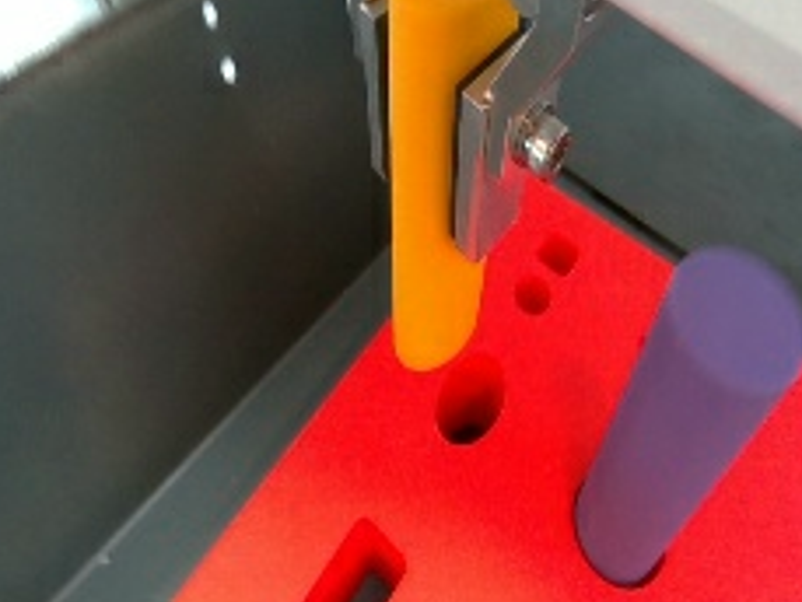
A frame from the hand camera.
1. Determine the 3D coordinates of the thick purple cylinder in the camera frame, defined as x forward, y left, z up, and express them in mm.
(129, -73, -8)
